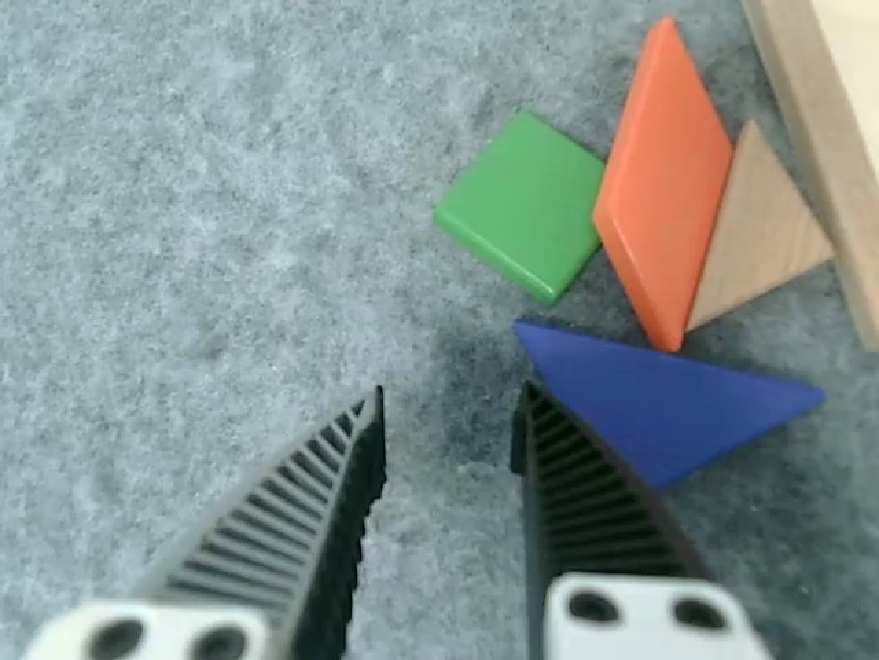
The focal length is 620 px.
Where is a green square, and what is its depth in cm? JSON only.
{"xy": [519, 205], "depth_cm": 13.3}
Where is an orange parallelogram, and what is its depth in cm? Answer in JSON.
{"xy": [669, 161], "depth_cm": 12.3}
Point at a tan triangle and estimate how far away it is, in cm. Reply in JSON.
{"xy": [767, 239], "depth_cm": 12.4}
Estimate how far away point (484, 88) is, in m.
0.151
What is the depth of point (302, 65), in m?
0.164
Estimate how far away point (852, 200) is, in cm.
12.3
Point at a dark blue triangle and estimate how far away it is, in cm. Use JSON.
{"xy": [673, 413], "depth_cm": 12.1}
